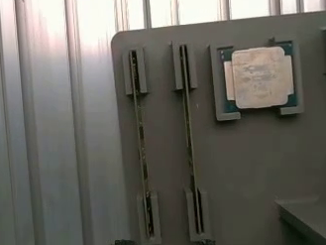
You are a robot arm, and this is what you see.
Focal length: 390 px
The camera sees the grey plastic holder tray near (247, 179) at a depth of 30.3 cm.
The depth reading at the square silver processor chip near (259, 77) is 28.8 cm.
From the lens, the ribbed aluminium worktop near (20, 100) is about 30.3 cm away.
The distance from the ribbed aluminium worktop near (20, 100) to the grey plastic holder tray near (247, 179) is 18.7 cm.
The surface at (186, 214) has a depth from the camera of 30.1 cm.
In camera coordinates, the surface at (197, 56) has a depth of 29.8 cm.
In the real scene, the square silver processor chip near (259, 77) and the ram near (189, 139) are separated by 6.7 cm, point to point.
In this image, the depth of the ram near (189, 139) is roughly 29.6 cm.
